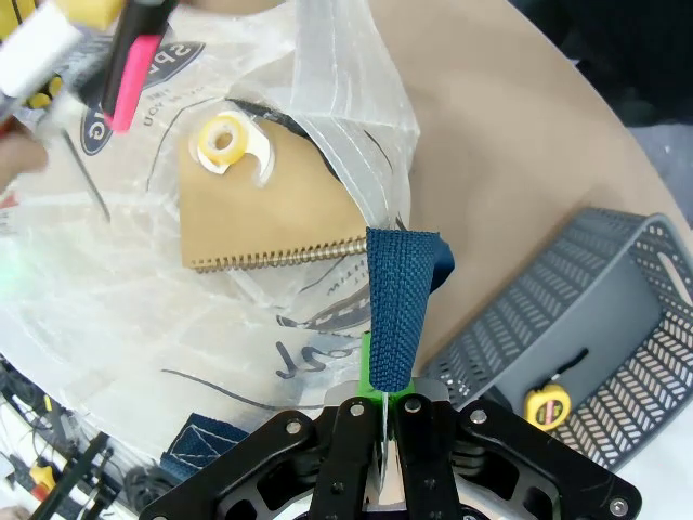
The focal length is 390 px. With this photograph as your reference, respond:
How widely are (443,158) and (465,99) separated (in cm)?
6.6

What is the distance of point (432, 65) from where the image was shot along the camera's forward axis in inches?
13.69

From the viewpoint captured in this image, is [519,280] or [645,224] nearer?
[645,224]

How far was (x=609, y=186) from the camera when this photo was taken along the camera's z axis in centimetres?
36.7

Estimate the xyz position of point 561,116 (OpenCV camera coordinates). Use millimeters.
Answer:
(226, -160, 351)

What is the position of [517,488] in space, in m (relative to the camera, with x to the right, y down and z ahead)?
(0.044, 0.057, 0.083)

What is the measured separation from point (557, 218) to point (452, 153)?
0.138m

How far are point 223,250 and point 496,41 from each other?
0.348 metres

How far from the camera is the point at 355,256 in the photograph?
0.338 metres

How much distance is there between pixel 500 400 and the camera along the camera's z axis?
0.442 m

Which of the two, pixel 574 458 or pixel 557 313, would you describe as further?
pixel 557 313

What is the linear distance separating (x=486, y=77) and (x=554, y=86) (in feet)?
0.256

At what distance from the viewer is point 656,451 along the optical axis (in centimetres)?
45.1

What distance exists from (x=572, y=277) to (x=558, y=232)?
10.7cm

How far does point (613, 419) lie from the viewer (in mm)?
371

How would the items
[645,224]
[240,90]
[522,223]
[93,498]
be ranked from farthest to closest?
[93,498] > [522,223] > [240,90] > [645,224]

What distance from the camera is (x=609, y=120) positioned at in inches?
13.63

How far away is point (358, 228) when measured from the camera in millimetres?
328

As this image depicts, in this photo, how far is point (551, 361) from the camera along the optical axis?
0.432 metres

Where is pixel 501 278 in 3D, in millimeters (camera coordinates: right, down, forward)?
(169, 12, 408)

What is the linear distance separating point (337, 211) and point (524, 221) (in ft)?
0.668

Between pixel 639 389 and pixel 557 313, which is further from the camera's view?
pixel 639 389

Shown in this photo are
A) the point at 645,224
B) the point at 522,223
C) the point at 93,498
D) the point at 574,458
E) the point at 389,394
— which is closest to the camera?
the point at 574,458
